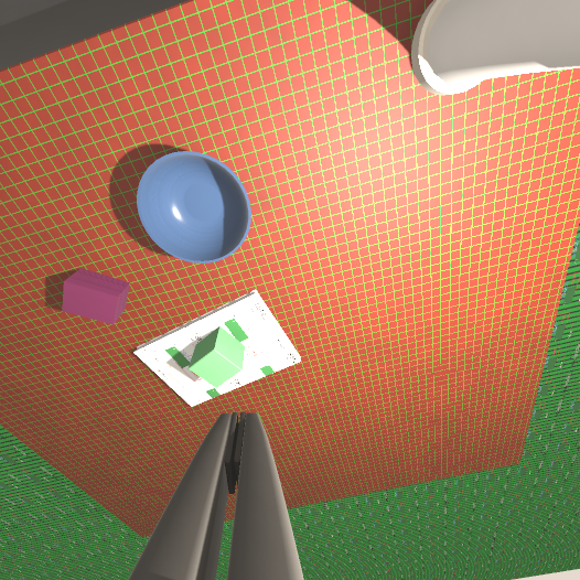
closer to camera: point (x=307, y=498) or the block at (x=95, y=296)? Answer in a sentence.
That's the block at (x=95, y=296).
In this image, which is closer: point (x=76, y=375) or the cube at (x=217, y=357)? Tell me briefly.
The cube at (x=217, y=357).
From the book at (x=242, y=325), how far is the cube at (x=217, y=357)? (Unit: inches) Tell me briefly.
Around 2.5 inches.
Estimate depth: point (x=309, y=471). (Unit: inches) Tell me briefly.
27.4 inches.
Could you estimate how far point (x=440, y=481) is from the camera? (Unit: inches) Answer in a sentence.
I'd estimate 80.1 inches.
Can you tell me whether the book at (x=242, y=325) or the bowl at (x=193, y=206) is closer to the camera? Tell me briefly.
The bowl, by the look of it.
